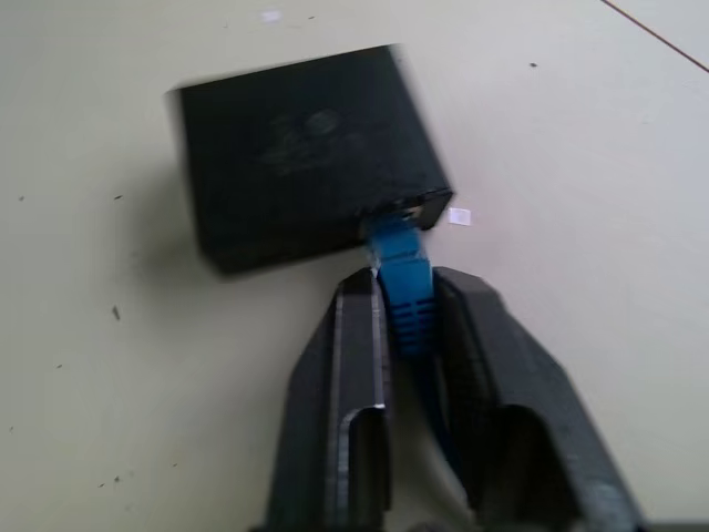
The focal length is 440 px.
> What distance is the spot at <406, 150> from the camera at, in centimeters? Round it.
Measured from the camera, the spot at <406, 150> is 10cm away.
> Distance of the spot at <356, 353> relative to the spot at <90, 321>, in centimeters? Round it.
A straight line from the spot at <90, 321> to the spot at <356, 353> would be 7cm long.
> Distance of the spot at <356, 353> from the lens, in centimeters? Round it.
The spot at <356, 353> appears at a camera distance of 7cm.
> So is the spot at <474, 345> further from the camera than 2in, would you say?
yes
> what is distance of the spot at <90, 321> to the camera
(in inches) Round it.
The estimated depth of the spot at <90, 321> from the camera is 4in.
